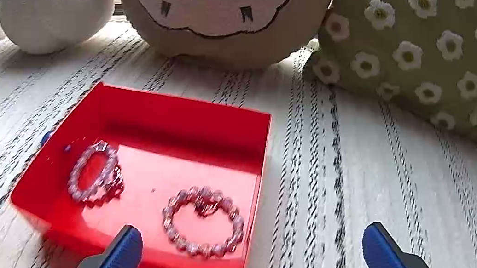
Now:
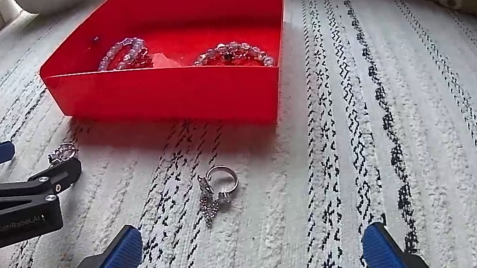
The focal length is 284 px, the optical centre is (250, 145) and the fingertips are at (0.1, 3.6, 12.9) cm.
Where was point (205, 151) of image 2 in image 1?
out of view
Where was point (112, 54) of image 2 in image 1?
[84, 162]
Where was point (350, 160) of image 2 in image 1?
out of view
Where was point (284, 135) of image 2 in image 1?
out of view
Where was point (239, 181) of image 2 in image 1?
out of view
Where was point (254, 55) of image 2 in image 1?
[225, 209]
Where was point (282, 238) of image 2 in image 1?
out of view
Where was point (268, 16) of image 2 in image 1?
[250, 150]
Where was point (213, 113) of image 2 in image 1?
out of view
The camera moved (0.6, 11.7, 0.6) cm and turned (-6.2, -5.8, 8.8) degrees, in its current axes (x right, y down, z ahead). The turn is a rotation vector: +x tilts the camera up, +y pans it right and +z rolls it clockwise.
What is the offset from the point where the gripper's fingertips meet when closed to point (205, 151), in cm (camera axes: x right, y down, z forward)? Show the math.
Match in image 1: out of view, so can't triangulate
Estimated depth ~ 20.1 cm
Right of the camera = (x - centre x) * depth / focal length = (205 - 250) * 20.1 / 284 = -3.2 cm
Down from the camera = (y - centre y) * depth / focal length = (151 - 145) * 20.1 / 284 = 0.4 cm
From the fingertips = (right, down, depth) - fingertips = (-3.2, 0.4, 20.1) - (0.1, 3.6, 12.9) = (-3.3, -3.2, 7.2) cm
Between the fingers? no
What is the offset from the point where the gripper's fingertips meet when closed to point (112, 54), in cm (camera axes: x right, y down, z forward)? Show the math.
Match in image 1: (84, 162)
Lens distortion: too large to triangulate
Estimated depth ~ 28.4 cm
Right of the camera ~ -15.7 cm
Down from the camera ~ -10.4 cm
From the fingertips = (right, down, depth) - fingertips = (-15.7, -10.4, 28.4) - (0.1, 3.6, 12.9) = (-15.8, -14.0, 15.5) cm
Between the fingers? no
